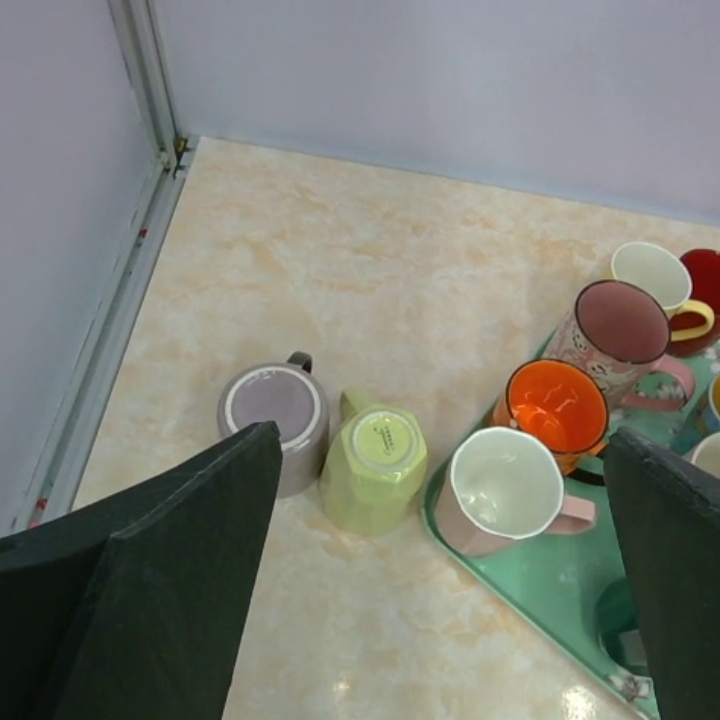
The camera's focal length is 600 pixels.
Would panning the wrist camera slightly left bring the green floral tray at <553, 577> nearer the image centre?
no

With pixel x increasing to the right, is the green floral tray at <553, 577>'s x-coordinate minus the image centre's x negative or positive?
positive

